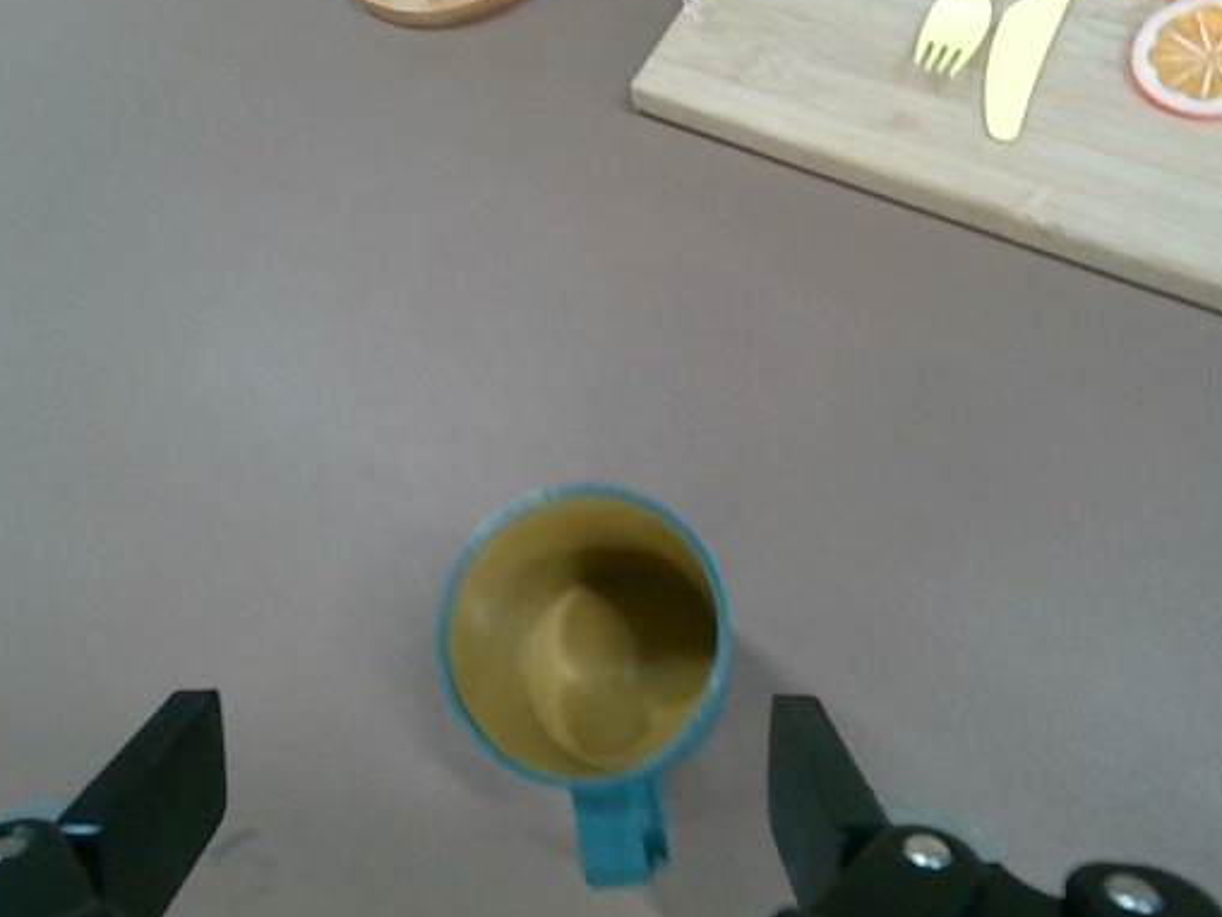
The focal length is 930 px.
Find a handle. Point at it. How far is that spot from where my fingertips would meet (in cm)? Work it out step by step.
Where the fingertips would meet: at (496, 748), depth ≈ 16.4 cm
Handle: at (620, 817), depth ≈ 24.6 cm
Forward = object depth - fingertip depth = 24.6 - 16.4 = 8.2 cm
Right of the fingertips ≈ 2.8 cm
Down from the fingertips ≈ 4.9 cm
Total distance = √(forward² + right² + down²) = √(8.2² + 2.8² + 4.9²) = 10.0 cm
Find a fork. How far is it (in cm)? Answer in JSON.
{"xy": [956, 27], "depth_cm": 40.6}
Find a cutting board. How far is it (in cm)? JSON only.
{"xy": [783, 61], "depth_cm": 42.4}
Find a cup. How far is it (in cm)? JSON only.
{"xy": [586, 644], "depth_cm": 34.9}
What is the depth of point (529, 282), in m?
0.423
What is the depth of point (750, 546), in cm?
35.4
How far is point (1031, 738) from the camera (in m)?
0.309
